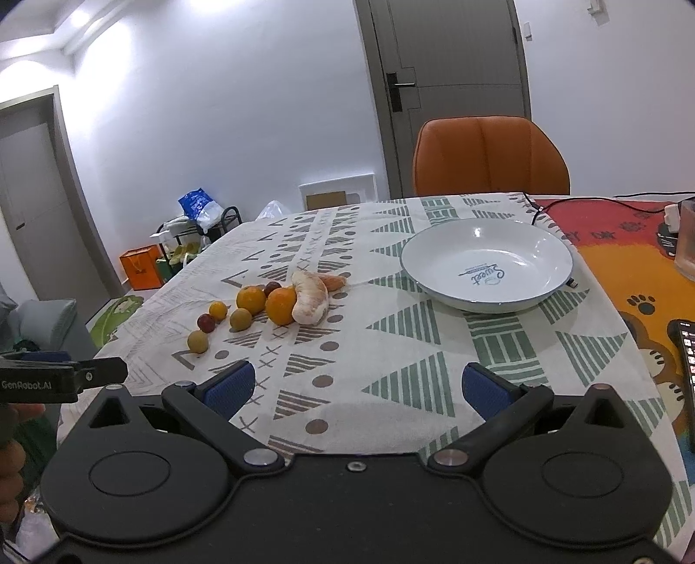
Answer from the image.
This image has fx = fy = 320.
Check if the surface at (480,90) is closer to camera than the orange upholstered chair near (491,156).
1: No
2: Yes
1
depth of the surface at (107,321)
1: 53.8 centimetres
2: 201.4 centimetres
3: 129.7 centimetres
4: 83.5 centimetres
2
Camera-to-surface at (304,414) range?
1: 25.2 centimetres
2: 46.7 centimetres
1
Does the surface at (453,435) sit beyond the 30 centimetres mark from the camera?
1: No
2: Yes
1
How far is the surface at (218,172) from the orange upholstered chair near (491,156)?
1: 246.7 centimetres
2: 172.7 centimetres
2
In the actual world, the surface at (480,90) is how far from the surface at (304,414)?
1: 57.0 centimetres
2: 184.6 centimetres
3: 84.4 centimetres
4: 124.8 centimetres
2
